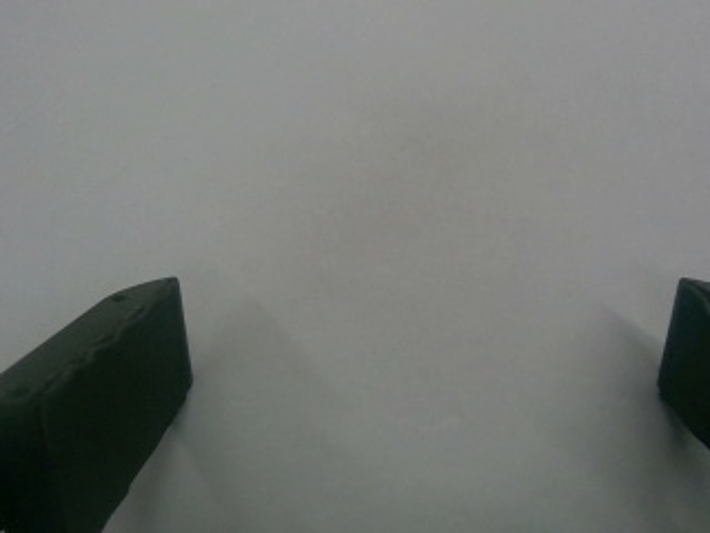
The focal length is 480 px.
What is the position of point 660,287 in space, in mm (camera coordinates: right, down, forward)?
(66, 5, 101)

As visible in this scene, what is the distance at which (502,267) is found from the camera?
0.104 metres

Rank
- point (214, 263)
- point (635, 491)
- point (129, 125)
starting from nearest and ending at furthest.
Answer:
point (635, 491) → point (214, 263) → point (129, 125)

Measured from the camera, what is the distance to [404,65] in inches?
5.28

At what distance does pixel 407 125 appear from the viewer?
4.89 inches

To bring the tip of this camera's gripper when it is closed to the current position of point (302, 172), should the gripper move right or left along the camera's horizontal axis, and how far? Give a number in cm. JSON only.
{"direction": "left", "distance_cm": 2.8}

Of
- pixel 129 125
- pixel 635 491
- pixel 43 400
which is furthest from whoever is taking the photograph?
pixel 129 125

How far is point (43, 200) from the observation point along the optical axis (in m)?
0.119

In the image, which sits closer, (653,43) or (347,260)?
(347,260)

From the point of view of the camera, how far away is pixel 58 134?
0.128m

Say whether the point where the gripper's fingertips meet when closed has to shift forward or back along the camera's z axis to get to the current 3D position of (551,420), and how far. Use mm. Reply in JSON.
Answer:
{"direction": "back", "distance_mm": 21}

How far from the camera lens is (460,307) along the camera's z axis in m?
0.102

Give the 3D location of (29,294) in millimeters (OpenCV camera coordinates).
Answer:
(-70, 6, 107)

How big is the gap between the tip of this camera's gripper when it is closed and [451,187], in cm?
2.7

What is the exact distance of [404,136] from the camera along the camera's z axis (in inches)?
4.82

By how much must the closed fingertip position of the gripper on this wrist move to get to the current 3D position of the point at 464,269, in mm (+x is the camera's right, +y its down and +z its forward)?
(9, -6, -7)

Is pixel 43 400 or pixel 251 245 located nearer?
pixel 43 400

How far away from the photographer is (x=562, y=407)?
3.61 inches

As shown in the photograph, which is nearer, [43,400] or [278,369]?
[43,400]

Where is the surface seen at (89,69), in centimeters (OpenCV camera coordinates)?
(-7.4, -5.5, 13.9)

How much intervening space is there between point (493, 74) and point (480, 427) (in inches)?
3.70

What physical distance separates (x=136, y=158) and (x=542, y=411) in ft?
0.364

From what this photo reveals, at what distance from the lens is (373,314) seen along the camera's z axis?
101 mm

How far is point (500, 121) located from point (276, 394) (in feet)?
0.285

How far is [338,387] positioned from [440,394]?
0.066 ft

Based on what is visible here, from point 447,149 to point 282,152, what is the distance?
0.041 metres

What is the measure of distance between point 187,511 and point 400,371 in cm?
4.6
